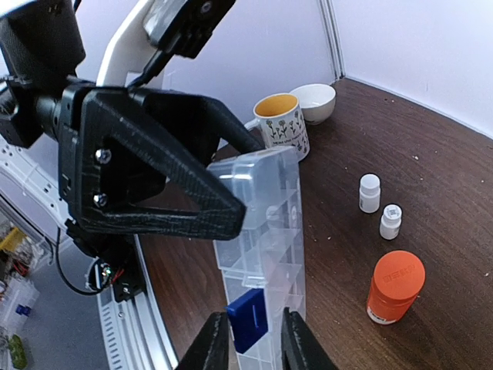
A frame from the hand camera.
Input: How far must the jaws travel forward to reach the level of the patterned mug? Give it in inches.
Output: 15.2 inches along the approach axis.
Input: How far must the jaws travel forward to reach the level of the small white bottle at (370, 181)? Give it in inches.
Output: 10.4 inches along the approach axis.
Input: How far must the jaws travel forward to reach the level of the orange bottle at (397, 281)? Give it in inches.
Output: 3.5 inches along the approach axis.
Input: For the patterned mug, give the up-or-down offset from the gripper's boresight in the wrist image. Give it in inches.
Output: Jog 0.3 inches up.
Input: The small white bottle at (370, 181), relative to the gripper: left side or right side?
Output: The answer is right.
Input: How far left or right of the fingertips is the patterned mug? Give it in inches.
Output: From here, 1.9 inches right.
